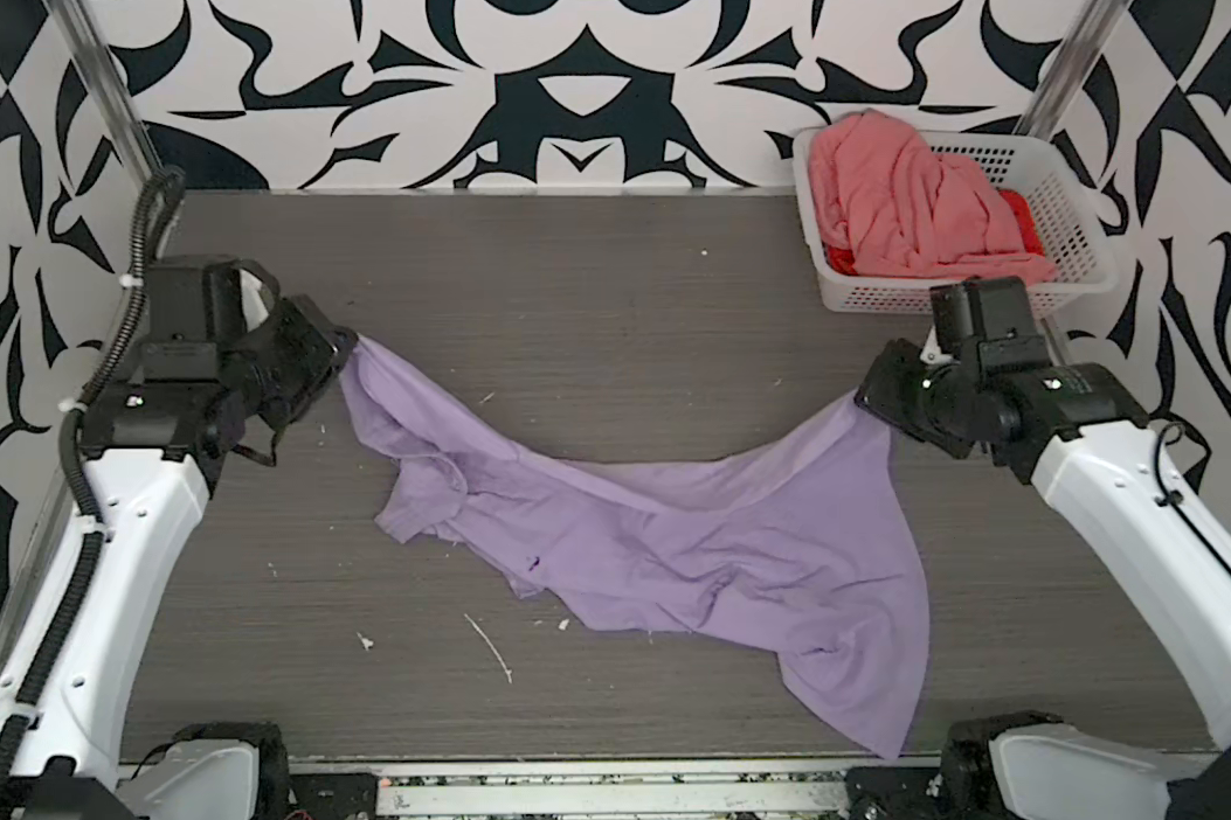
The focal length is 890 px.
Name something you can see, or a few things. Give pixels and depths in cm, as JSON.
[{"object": "aluminium base rail", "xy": [620, 819], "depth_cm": 76.4}, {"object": "red t-shirt", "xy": [837, 259], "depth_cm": 112.8}]
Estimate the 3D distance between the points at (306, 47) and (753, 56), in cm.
55.8
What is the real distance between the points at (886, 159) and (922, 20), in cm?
17.3
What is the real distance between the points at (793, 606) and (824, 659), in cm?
5.2
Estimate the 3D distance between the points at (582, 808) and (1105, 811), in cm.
40.4
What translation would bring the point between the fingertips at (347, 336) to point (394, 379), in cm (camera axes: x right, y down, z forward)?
3.7, 4.2, 3.4
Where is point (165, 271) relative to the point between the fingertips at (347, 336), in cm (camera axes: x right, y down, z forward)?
-7.1, -5.6, -22.0
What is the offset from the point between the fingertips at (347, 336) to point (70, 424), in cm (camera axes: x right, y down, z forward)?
-11.5, 3.9, -25.4
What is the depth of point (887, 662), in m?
0.83
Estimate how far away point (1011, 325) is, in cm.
62.5
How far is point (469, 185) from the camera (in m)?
1.27
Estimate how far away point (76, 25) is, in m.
1.04
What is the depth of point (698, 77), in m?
1.13
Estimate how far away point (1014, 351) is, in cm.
62.4
